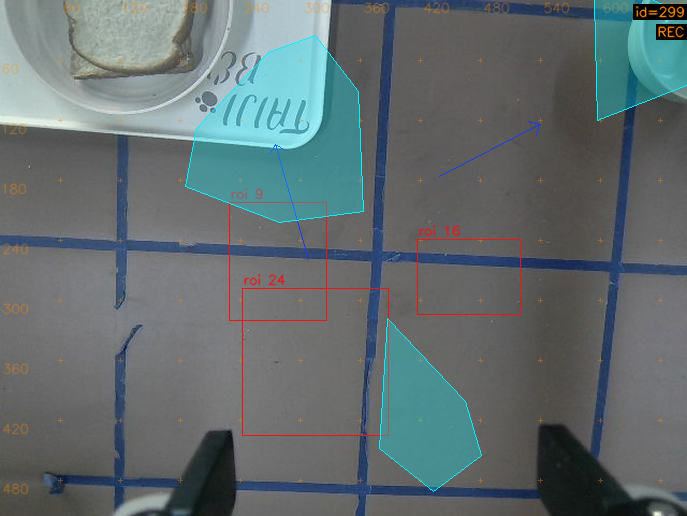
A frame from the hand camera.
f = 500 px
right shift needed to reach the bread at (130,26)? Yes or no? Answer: no
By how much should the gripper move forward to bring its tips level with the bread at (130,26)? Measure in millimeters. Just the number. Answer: 284
